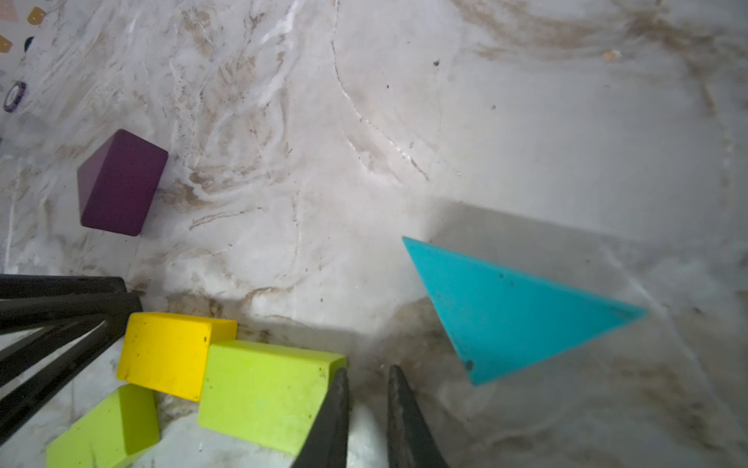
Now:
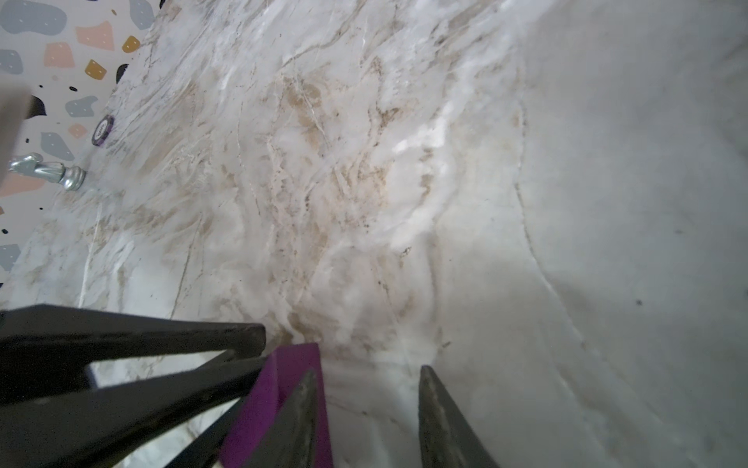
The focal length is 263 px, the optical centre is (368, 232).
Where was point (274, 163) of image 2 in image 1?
[176, 76]
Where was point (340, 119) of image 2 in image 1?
[224, 31]
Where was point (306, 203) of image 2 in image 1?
[200, 97]
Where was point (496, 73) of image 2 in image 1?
out of view
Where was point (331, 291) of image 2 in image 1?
[219, 148]
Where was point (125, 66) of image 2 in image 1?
[32, 38]
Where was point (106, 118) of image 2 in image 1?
[18, 84]
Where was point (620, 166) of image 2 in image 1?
[384, 14]
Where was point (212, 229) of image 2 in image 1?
hidden
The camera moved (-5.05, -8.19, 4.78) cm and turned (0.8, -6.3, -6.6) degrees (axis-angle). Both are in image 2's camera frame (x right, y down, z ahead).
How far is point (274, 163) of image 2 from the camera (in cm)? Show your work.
In image 1: (176, 76)
Lens distortion: small, but non-square pixels can throw off triangulation
Estimated depth ≈ 16.9 cm
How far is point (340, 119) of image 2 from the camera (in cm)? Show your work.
In image 1: (224, 31)
Lens distortion: small, but non-square pixels can throw off triangulation
Estimated depth ≈ 15.4 cm
